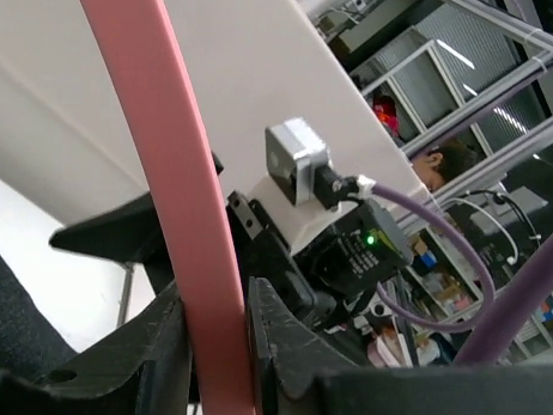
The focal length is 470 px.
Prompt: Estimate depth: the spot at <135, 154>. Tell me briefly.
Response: It's roughly 83.7 cm from the lens.

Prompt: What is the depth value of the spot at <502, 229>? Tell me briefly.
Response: It's about 90.5 cm away.

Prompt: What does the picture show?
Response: A tilted view of a long pink bar between black gripper fingers, with another black robotic gripper and a purple cable behind it, and metal framing, shelves and part of a person's head in the background.

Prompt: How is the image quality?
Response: The image is reasonably well lit but somewhat soft, with limited fine detail in the background.

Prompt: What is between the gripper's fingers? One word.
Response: Bar

